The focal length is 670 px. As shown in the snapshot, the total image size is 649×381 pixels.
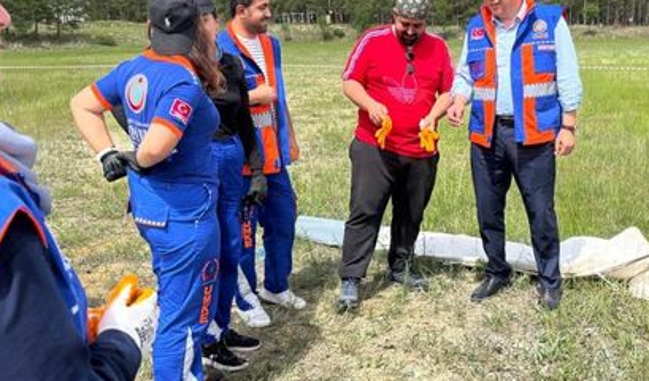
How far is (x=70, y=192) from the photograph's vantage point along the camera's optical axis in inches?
322

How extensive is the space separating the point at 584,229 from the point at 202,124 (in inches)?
148

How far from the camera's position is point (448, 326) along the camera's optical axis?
418 centimetres

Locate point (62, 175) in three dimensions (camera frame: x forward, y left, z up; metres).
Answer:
(9.21, 3.41, 0.20)

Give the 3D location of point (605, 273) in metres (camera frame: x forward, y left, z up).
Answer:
(4.45, -1.93, -0.57)

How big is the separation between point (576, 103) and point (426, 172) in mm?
1125

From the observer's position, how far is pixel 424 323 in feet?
14.0

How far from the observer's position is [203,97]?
9.85 ft

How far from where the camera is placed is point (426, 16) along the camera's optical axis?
4.39m

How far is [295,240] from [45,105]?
1311cm

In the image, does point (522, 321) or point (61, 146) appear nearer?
point (522, 321)

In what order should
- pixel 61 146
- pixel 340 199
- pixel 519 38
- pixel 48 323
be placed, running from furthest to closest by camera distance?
pixel 61 146 → pixel 340 199 → pixel 519 38 → pixel 48 323

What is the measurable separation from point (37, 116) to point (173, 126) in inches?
537

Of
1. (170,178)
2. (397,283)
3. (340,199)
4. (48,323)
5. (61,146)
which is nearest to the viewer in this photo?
(48,323)

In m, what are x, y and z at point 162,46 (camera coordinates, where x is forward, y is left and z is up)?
(3.02, 0.70, 0.63)

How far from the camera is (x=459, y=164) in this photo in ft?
27.9

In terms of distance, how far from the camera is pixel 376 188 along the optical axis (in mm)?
4592

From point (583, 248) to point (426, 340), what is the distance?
157cm

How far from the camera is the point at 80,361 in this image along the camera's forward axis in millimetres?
1147

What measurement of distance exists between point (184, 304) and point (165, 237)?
33 cm

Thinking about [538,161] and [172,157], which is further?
[538,161]

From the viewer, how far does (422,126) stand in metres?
4.47

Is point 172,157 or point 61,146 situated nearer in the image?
point 172,157
